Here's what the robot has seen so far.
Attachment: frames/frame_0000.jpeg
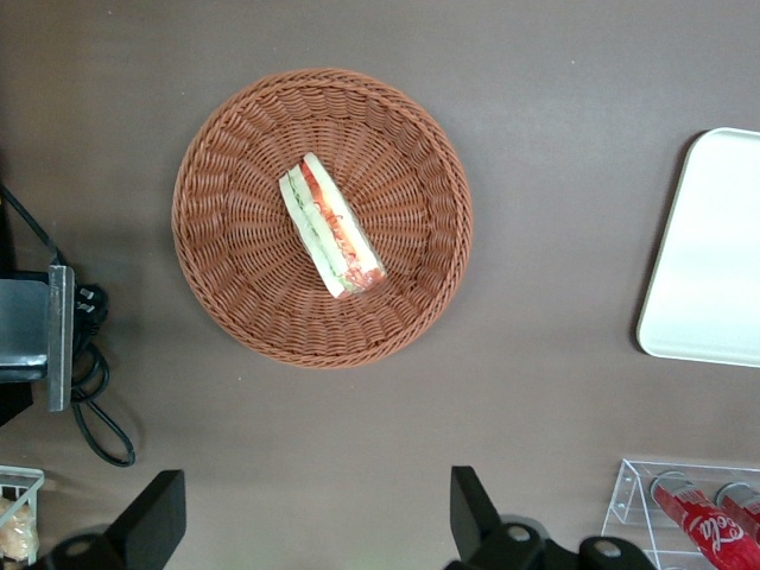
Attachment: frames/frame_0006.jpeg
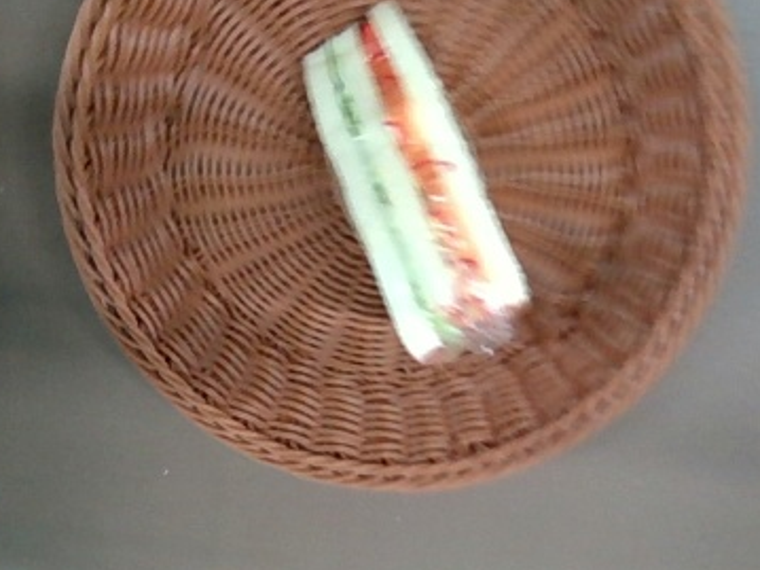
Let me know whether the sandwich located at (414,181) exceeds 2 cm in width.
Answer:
Yes
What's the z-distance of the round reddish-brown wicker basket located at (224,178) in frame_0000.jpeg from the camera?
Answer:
47.2 cm, roughly.
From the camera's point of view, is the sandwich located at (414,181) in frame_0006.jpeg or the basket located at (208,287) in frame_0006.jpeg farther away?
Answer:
The basket is deeper.
